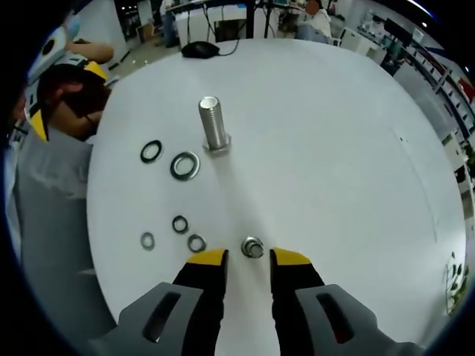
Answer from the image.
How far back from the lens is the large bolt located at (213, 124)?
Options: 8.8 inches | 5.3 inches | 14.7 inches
5.3 inches
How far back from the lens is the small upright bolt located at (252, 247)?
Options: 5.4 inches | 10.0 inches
5.4 inches
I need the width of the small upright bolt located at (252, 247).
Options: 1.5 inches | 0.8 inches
0.8 inches
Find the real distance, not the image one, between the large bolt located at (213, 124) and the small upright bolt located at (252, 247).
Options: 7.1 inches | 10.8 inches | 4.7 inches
4.7 inches
